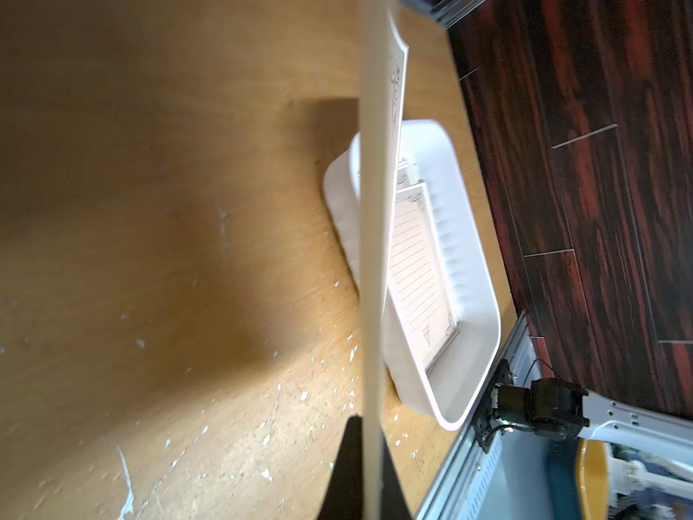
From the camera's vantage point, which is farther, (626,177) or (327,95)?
(626,177)

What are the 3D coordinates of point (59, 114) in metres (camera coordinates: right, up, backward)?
(-0.187, 0.089, -0.198)

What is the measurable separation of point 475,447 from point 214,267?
520 mm

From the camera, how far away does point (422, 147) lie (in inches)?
17.48

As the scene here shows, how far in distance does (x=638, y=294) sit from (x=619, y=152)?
287mm

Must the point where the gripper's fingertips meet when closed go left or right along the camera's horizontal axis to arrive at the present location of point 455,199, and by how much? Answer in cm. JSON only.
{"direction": "right", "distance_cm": 17.3}

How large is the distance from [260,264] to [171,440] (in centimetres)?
14.2

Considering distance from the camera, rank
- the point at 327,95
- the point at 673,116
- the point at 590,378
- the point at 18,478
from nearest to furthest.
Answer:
the point at 18,478
the point at 327,95
the point at 673,116
the point at 590,378

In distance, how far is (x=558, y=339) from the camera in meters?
0.734

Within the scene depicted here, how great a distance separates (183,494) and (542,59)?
851 mm

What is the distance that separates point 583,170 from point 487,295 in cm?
37.3

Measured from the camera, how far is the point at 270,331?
0.277 meters

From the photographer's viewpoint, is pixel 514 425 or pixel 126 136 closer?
pixel 126 136

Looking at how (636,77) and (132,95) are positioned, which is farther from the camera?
(636,77)

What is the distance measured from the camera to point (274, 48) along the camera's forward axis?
1.074 feet

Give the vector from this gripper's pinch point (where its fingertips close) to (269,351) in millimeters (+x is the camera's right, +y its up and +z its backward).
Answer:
(-75, -29, -179)

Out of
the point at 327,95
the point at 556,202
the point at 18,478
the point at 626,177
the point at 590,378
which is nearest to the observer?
the point at 18,478

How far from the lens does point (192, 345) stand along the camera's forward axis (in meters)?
0.230

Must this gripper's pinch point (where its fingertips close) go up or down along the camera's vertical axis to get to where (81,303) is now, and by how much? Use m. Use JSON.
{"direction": "up", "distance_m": 0.026}

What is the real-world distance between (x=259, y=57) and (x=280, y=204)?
0.148 meters

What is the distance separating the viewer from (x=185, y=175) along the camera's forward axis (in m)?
0.245

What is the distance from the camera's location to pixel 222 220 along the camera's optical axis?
261 millimetres

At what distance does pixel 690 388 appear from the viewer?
23.33 inches

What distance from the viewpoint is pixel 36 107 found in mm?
191

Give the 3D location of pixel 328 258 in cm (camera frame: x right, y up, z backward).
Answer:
(-2.0, 0.1, -33.9)

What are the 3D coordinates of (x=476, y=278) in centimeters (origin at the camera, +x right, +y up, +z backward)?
(22.2, -3.0, -48.8)

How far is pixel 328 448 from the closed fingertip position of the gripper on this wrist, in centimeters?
24.7
